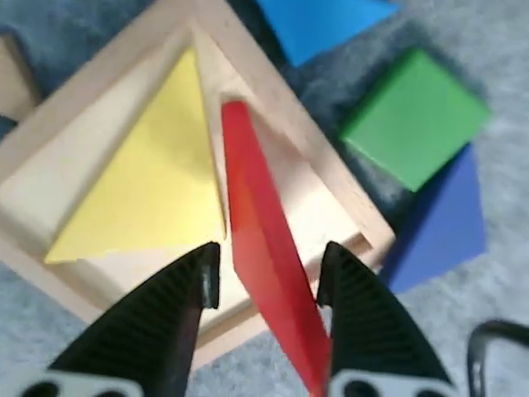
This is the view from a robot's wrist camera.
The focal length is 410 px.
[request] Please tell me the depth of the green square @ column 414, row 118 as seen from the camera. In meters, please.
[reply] 0.129 m
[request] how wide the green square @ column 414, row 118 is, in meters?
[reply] 0.035 m
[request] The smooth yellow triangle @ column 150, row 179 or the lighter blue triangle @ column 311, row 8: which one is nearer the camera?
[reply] The lighter blue triangle
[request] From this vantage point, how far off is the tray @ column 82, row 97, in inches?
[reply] 4.9 in
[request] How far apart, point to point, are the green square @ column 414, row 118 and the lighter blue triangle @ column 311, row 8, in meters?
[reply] 0.047 m
